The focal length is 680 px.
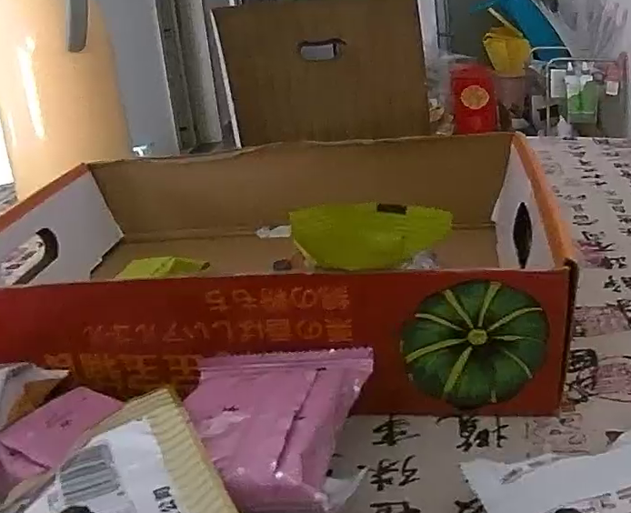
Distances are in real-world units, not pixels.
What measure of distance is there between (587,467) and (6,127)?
0.66 meters

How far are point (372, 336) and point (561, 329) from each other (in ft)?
0.25

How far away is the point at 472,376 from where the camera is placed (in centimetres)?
26.7

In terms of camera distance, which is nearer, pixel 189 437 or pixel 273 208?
pixel 189 437

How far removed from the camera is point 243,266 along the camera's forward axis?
0.46 meters

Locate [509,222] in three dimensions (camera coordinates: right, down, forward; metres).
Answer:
(0.121, -0.023, 0.413)

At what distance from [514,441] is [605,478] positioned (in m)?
0.06

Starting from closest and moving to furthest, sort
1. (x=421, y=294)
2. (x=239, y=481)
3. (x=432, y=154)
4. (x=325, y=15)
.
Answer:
(x=239, y=481) → (x=421, y=294) → (x=432, y=154) → (x=325, y=15)

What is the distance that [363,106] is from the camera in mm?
1287

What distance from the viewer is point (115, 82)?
0.69 meters

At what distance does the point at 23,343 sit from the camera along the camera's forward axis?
30.2 centimetres

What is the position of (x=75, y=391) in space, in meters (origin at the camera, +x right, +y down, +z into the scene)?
(-0.111, 0.060, 0.293)

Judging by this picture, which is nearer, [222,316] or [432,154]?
[222,316]

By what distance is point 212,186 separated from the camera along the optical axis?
1.640ft

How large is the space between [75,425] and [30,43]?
1.617 feet

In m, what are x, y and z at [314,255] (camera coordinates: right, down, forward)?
(-0.001, -0.001, 0.249)

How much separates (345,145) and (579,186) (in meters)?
0.23

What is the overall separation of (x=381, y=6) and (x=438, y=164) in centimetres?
90.9

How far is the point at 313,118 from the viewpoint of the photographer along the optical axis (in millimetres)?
1282

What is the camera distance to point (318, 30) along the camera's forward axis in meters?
1.26

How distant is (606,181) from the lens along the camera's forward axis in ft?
1.84

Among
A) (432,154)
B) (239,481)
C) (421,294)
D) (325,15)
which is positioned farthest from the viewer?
(325,15)
